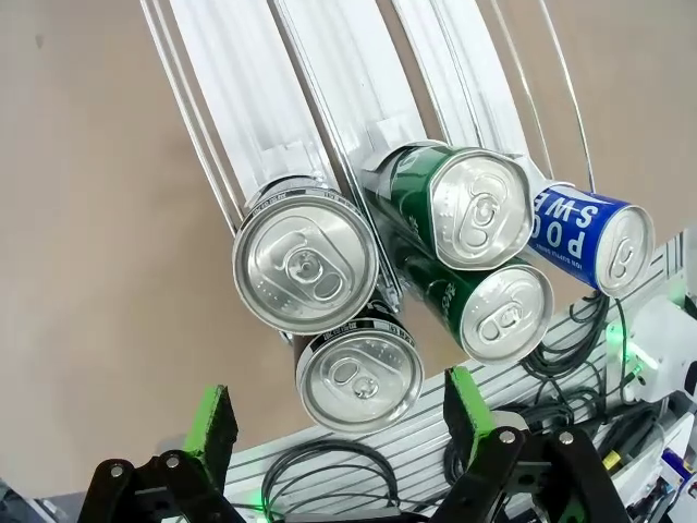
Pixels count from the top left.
- farther object (the point at (96, 132) | the point at (613, 253)): point at (96, 132)
- how much farther the point at (559, 295) is than the point at (526, 96) (mm): 63
- the point at (333, 122) depth (mm): 260
